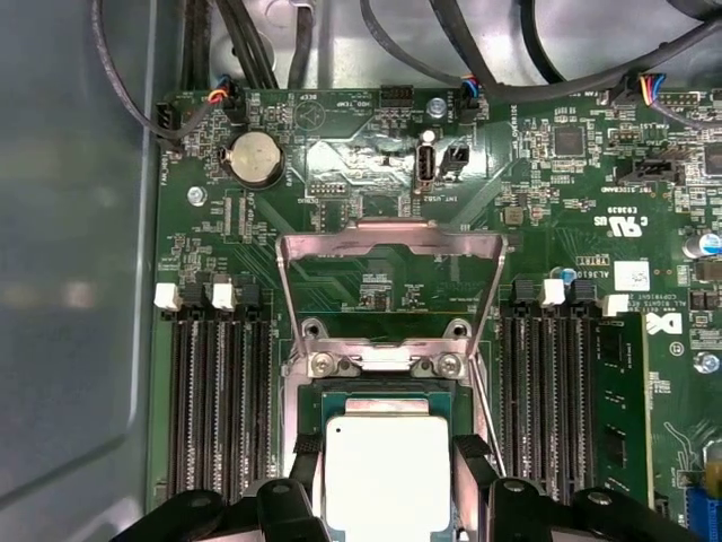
camera to the cpu cover at (388, 234) distance pls
[cm] Round it. Leave out the unit.
12
Let me check the distance from the spot at (107, 265) to the cpu cover at (388, 234). [cm] Round it. Leave out the unit.
10
Quick one: how much further out is the spot at (616, 55) than the spot at (107, 265), in cm? Round it. Leave out the unit.
4
Is the spot at (85, 199) in front of the spot at (315, 364), as seen from the camera?
Yes
please estimate depth for the spot at (441, 93)
[cm] Round it. Leave out the unit.
18
What depth does the camera see the spot at (693, 355) at, in cm? Round it. Leave out the unit.
17
The spot at (563, 75) and the spot at (441, 93): distance, in cm? Round it. Leave out the unit.
6
depth from camera for the spot at (563, 75)
[cm] Round it. Leave out the unit.
19
